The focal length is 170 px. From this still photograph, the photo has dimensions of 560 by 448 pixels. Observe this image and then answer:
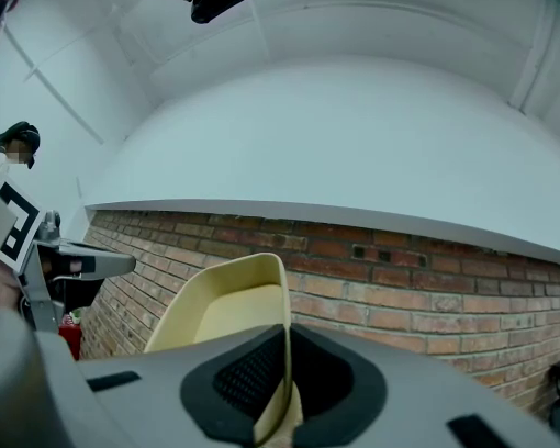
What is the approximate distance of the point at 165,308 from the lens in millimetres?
497

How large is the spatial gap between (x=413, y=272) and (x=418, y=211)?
0.178m

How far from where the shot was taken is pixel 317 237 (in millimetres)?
482

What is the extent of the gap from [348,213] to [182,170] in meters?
0.618

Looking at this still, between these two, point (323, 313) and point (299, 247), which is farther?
point (299, 247)

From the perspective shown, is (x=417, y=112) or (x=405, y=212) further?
(x=417, y=112)

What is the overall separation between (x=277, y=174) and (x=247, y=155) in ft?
0.500

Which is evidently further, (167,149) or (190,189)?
(167,149)

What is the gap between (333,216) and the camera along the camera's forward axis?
40.6 cm

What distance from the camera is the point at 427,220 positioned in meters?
0.297

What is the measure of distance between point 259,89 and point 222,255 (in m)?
0.922

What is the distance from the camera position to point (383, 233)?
0.433 metres

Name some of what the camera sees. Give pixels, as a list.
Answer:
- container [227,313]

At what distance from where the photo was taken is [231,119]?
0.699 m

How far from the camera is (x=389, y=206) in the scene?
32.8cm

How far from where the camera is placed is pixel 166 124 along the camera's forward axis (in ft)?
3.167

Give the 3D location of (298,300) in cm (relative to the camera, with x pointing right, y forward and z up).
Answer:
(4.8, 41.0, -20.3)

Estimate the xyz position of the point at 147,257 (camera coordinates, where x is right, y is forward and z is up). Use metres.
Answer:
(-0.616, 0.647, -0.141)
